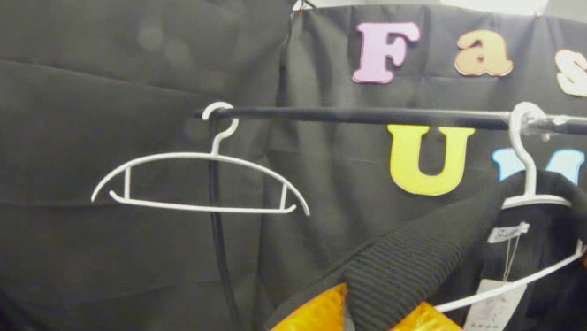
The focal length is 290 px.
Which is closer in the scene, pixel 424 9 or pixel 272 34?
pixel 424 9

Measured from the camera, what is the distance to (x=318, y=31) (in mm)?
1235

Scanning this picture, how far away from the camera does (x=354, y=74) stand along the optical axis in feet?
3.81

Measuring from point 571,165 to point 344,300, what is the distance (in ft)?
3.75

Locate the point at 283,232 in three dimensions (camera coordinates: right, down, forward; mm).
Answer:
(-56, 342, 1248)

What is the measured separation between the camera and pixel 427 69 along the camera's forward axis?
98.9cm

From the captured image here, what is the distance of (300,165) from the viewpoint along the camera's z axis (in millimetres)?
1240

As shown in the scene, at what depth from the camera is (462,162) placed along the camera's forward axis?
0.90 meters

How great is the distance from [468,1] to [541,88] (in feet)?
6.09

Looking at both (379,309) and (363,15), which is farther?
(363,15)

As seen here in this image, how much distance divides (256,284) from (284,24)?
1475mm

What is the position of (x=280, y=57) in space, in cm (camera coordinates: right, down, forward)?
(-8.3, -59.4, 130.3)

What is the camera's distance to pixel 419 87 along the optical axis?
100.8 cm

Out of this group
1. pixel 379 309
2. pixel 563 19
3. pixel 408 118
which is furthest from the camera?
pixel 563 19

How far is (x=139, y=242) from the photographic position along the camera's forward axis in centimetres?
82.0

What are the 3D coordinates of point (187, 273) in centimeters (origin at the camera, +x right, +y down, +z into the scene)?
(-43.8, 48.5, 98.8)

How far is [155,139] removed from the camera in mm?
821

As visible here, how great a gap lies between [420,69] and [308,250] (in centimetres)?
100.5

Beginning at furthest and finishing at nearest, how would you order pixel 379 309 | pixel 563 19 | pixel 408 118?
pixel 563 19 → pixel 408 118 → pixel 379 309

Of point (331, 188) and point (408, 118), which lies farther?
point (331, 188)

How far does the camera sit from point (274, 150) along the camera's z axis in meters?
1.30

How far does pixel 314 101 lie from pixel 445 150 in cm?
62.9

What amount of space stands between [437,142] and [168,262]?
3.736 ft
